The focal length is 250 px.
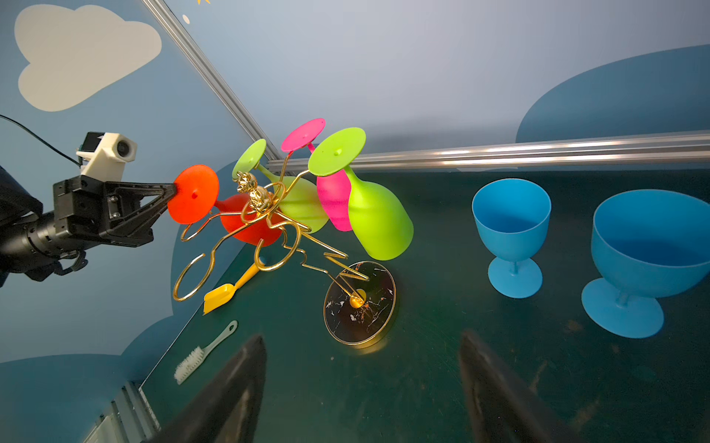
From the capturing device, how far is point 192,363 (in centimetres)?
58.5

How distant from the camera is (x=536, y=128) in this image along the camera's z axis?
47.3 centimetres

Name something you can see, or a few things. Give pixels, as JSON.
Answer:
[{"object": "wine glass rack", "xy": [361, 310]}, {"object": "red wine glass", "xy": [192, 196]}]

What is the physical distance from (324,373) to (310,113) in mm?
590

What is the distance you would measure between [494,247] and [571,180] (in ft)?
0.921

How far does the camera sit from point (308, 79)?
24.36 inches

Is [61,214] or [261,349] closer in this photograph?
[261,349]

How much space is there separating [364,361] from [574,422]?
0.274 m

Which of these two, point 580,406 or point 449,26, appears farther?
point 449,26

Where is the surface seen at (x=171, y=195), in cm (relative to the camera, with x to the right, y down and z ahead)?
(-23.6, -0.9, 31.6)

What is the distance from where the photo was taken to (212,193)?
30.6 cm

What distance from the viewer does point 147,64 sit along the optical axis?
661 mm

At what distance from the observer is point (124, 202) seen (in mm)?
309

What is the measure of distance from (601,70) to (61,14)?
1.047 meters

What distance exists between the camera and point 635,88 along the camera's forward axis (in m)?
0.371

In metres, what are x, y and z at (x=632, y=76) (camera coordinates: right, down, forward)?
(0.402, -0.172, 0.363)

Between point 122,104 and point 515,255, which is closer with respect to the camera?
point 515,255

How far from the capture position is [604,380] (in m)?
0.294
